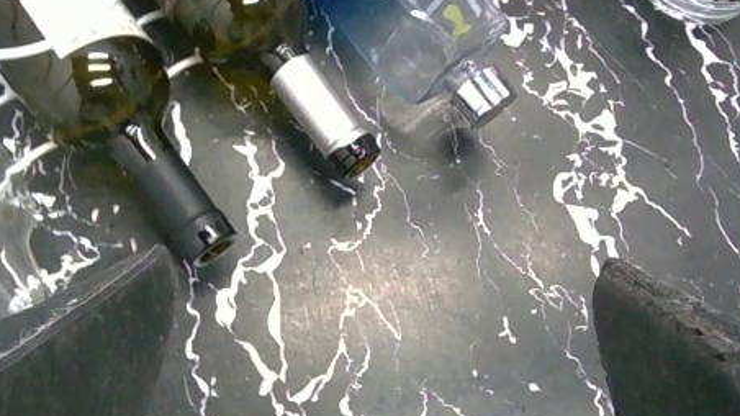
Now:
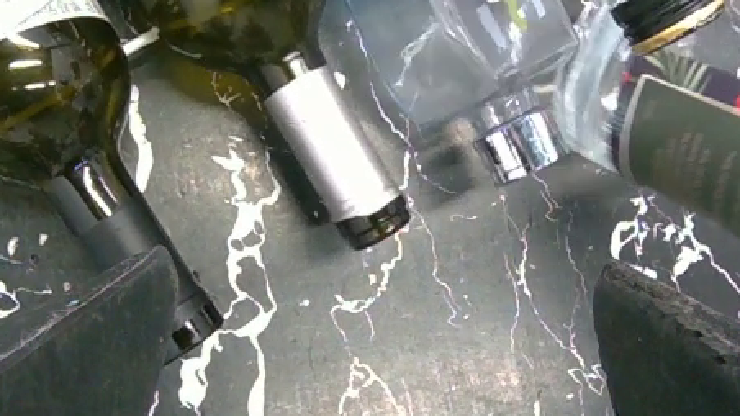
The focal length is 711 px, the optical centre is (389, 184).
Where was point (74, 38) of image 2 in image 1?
[133, 52]
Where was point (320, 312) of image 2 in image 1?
[319, 251]
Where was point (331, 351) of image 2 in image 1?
[330, 280]
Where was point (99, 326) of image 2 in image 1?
on the gripper
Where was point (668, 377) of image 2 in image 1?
on the gripper
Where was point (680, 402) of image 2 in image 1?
on the gripper
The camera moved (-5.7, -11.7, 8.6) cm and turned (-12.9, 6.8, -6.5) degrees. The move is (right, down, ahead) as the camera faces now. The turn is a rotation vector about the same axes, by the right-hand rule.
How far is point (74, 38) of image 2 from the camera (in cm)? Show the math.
In image 1: (133, 52)
Lens distortion: small
Corrected for the turn = (133, 52) rotated by (12.9, -6.8, 6.5) degrees = (37, -175)
Disparity in y = -175 - 38 = -213 px
Pixels from centre = -175 - 184 = -359 px
Depth = (focal length * move down - pixels from centre * move ahead) / disparity = (711 * (-11.7) - (-359) * 8.6) / (-213) = (-8318.7 - (-3087.4)) / (-213) = -5231.3 / (-213) = 24.6 cm
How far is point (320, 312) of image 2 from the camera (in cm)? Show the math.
In image 1: (319, 251)
Lens distortion: small
Corrected for the turn = (319, 251) rotated by (12.9, -6.8, 6.5) degrees = (233, 77)
Disparity in y = 77 - 312 = -235 px
Pixels from centre = 77 - 184 = -107 px
Depth = (focal length * move down - pixels from centre * move ahead) / disparity = (711 * (-11.7) - (-107) * 8.6) / (-235) = (-8318.7 - (-920.2)) / (-235) = -7398.5 / (-235) = 31.5 cm
